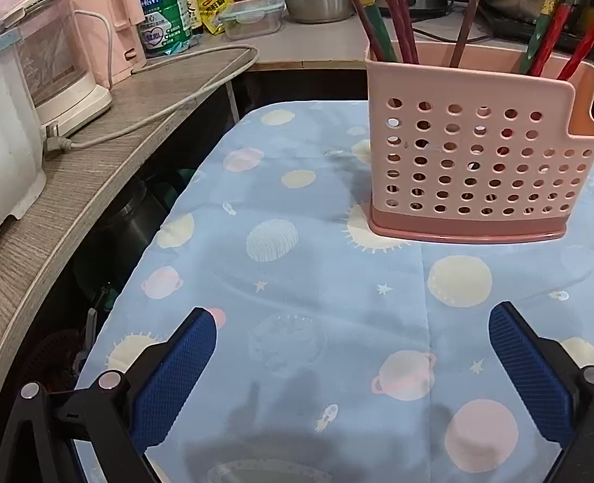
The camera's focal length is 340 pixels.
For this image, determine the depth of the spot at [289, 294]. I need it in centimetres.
25.3
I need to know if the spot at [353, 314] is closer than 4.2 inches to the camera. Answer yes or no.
No
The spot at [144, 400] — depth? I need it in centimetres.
7.1
